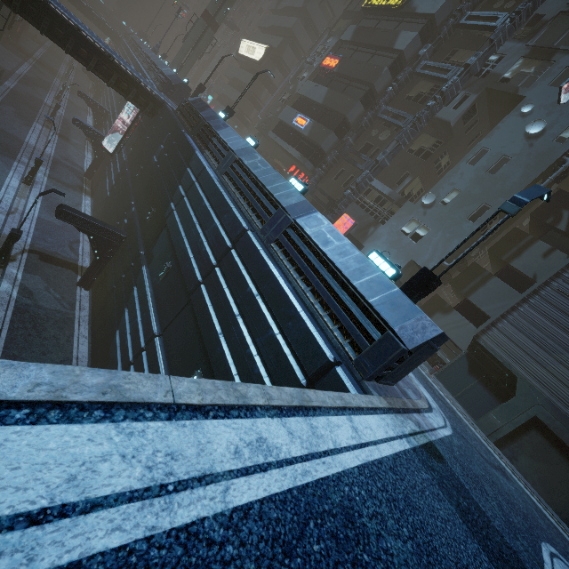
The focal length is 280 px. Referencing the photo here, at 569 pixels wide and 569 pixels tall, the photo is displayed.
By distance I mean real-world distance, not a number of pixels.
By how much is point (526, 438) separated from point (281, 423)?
1478 centimetres

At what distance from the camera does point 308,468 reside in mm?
3033

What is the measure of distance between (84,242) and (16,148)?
12.0m

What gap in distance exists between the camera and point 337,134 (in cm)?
2481

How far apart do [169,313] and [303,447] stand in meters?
10.4

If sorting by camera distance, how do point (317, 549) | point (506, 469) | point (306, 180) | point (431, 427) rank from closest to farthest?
point (317, 549) < point (431, 427) < point (506, 469) < point (306, 180)

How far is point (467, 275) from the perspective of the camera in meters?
18.3

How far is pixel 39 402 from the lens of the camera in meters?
1.74

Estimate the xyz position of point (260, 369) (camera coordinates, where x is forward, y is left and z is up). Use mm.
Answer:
(7898, 654, -2357)

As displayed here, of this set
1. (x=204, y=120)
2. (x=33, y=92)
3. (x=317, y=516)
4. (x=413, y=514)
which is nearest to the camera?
(x=317, y=516)

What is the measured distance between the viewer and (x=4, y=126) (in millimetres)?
26344

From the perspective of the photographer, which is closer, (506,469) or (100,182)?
(506,469)

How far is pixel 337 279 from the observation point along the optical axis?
7.90 metres

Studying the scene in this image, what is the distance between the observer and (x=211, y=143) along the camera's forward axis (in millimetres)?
15914

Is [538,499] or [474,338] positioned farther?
[474,338]

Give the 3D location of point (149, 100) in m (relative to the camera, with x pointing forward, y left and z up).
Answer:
(21.95, 10.39, 14.24)

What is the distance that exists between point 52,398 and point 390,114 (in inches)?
1165

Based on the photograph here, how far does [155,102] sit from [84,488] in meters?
27.0

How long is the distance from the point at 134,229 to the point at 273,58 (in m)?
40.0

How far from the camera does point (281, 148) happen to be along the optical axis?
1204 inches

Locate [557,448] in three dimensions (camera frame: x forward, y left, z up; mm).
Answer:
(11688, -11231, -6739)

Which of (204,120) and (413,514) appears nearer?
(413,514)

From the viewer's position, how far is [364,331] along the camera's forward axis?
7078 mm
